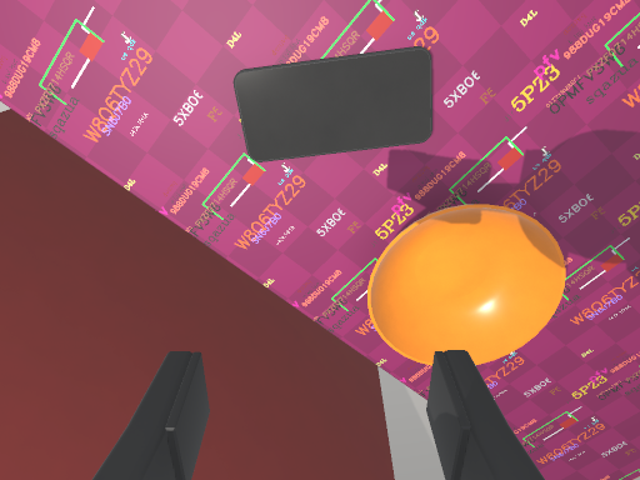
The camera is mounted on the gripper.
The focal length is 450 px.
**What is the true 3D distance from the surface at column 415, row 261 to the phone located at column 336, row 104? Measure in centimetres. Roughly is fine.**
The distance is about 17 centimetres.

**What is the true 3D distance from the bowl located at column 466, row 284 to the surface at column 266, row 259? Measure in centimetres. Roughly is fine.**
The distance is about 20 centimetres.

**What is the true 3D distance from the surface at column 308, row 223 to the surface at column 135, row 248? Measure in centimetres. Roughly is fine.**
The distance is about 58 centimetres.

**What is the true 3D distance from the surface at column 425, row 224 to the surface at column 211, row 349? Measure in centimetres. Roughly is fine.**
The distance is about 56 centimetres.

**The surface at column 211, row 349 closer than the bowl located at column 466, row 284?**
no

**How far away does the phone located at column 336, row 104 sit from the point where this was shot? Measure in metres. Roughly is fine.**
The phone located at column 336, row 104 sits about 0.37 metres away.

